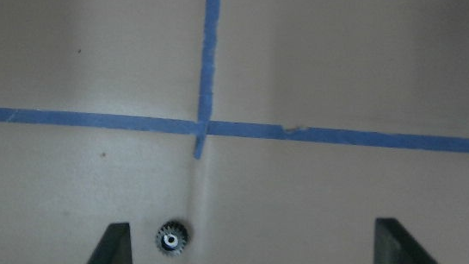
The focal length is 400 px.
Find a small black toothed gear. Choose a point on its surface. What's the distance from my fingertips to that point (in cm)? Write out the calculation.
Where the fingertips would meet: at (249, 229), depth ≈ 16.0 cm
Small black toothed gear: at (171, 237), depth ≈ 28.2 cm
Forward = object depth − fingertip depth = 28.2 − 16.0 = 12.2 cm
Right of the fingertips ≈ -4.6 cm
Down from the fingertips ≈ 5.0 cm
Distance = √(forward² + right² + down²) = √(12.2² + (-4.6)² + 5.0²) = 14.0 cm
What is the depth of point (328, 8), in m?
0.272
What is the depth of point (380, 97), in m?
0.272
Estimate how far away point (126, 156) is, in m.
0.285
